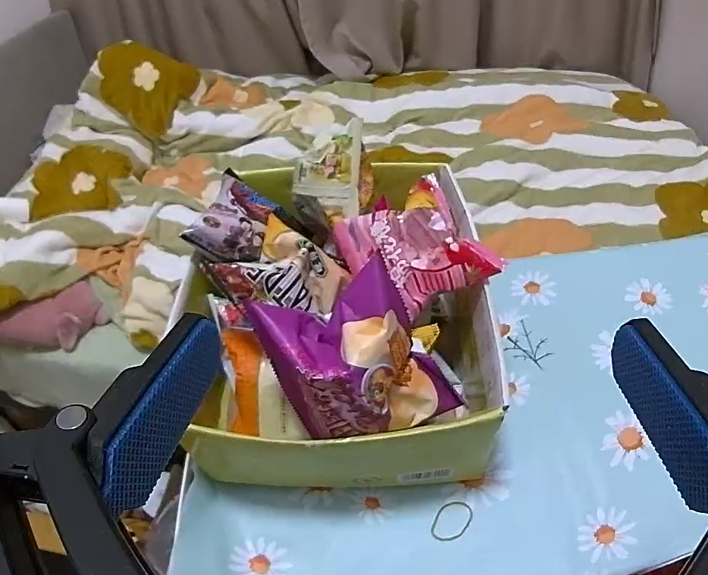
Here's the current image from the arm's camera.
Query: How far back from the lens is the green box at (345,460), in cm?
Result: 29.6
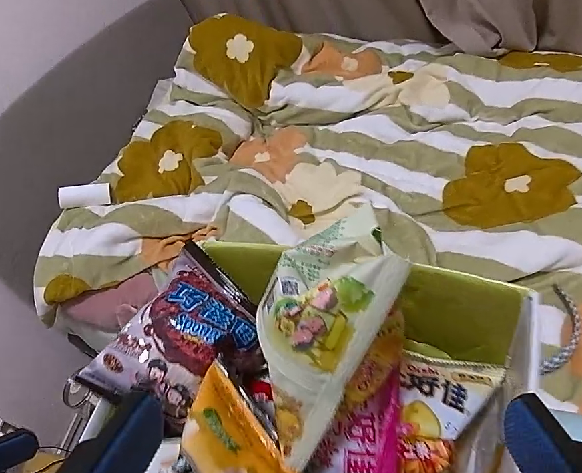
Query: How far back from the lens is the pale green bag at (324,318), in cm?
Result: 16.2
